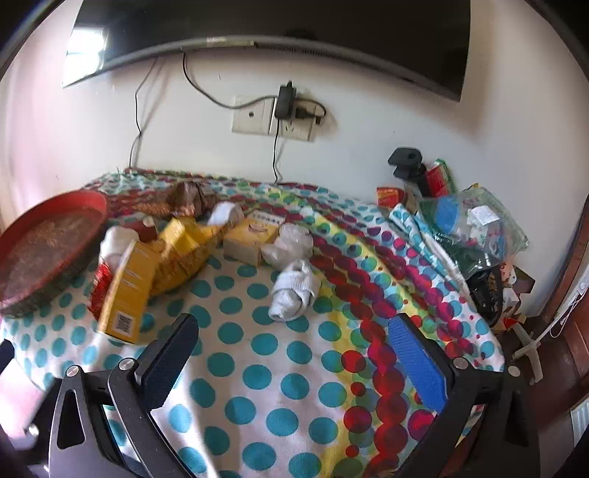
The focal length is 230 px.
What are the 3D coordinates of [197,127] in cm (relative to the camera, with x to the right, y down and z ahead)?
(-21.7, -27.8, 42.7)

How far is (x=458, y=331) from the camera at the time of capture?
22.6 centimetres

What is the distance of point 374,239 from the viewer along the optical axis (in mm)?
382

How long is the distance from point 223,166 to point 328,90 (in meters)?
0.292

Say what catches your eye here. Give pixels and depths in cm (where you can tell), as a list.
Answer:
- yellow bag (187, 246): 20.7 cm
- clear plastic bag (475, 224)
- polka-dot cloth (265, 367): 17.6 cm
- beige box (250, 239): 27.4 cm
- round red basket tray (14, 305)
- rolled white sock (294, 290): 21.7 cm

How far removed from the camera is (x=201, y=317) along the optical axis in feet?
0.653

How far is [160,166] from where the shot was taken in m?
0.477

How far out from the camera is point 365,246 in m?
0.332

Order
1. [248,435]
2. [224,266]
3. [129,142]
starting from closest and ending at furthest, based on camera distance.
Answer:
[248,435] < [224,266] < [129,142]

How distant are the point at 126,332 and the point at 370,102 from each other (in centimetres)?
54.6

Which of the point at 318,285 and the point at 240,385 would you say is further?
the point at 318,285

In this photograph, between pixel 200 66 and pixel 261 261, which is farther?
pixel 200 66

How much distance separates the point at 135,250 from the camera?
0.159m

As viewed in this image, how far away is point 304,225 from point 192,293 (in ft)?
0.742

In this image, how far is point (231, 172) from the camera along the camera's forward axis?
1.630 feet

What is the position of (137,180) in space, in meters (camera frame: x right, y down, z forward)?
(-0.380, -0.170, 0.439)

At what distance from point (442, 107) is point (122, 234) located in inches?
25.72

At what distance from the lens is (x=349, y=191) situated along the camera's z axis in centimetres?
51.8
